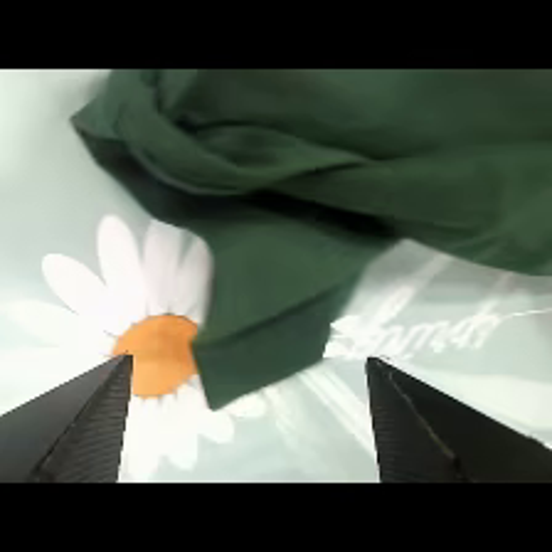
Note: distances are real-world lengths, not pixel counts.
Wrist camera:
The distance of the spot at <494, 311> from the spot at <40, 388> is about 227 mm.
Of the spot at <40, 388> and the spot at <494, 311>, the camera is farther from the spot at <494, 311>.
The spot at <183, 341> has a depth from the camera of 230 mm.
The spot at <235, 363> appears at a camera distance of 246 mm.
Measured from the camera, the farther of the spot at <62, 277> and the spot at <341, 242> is the spot at <341, 242>.
